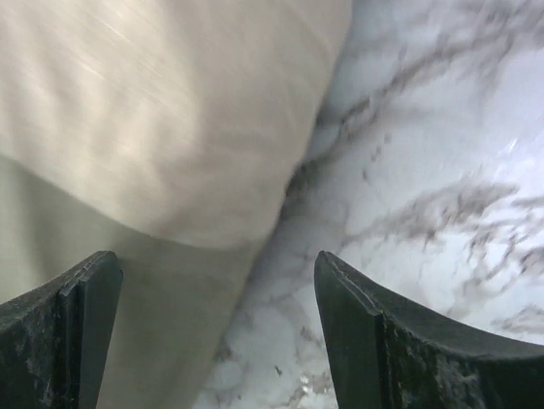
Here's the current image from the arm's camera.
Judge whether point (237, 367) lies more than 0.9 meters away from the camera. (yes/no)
No
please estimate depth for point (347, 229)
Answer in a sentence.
The camera is separated from point (347, 229) by 0.376 meters.
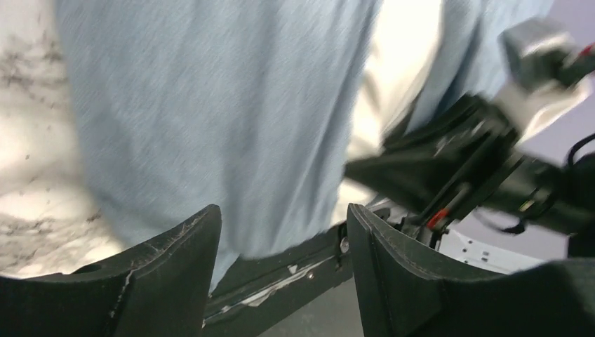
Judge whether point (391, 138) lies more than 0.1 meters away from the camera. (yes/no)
Yes
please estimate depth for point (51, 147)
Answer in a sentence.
The camera is separated from point (51, 147) by 0.225 meters.
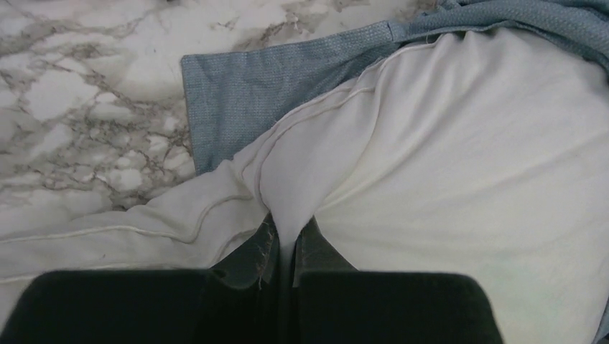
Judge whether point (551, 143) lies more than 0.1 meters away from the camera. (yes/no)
Yes
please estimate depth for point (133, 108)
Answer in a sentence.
The camera is separated from point (133, 108) by 0.307 meters.
